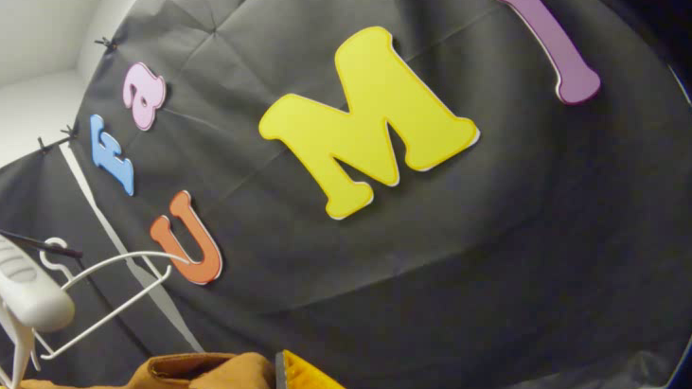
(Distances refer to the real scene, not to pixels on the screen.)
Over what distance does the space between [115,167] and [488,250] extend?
112.8 cm

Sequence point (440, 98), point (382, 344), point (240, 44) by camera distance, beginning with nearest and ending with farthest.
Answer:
point (440, 98), point (240, 44), point (382, 344)

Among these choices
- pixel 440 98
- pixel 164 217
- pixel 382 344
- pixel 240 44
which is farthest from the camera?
pixel 164 217

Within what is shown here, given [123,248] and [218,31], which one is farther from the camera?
[123,248]

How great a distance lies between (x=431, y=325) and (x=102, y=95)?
1.280 m

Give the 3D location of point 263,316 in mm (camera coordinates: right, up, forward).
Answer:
(-218, -384, 759)

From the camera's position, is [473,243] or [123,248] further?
[123,248]

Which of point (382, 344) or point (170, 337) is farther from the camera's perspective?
point (170, 337)

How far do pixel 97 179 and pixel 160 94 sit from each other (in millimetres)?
565

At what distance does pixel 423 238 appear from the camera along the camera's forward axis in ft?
1.792

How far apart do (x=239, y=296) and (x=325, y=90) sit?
65.2 cm

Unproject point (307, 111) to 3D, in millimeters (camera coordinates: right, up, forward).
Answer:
(-64, 175, 541)

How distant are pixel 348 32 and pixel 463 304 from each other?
2.049 ft

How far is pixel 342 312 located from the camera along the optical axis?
2.180 feet

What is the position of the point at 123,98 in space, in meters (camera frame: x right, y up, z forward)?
(-0.670, 0.385, 0.738)

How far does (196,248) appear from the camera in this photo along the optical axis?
78.6 centimetres

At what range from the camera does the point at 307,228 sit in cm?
63.2

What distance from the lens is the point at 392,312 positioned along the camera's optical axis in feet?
2.039

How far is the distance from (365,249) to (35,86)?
253.1 cm

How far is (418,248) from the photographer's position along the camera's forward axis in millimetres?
556

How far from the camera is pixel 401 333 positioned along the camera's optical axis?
63.4 cm

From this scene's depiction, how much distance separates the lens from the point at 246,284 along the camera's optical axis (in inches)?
29.47

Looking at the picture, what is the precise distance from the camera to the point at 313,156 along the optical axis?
56.6cm
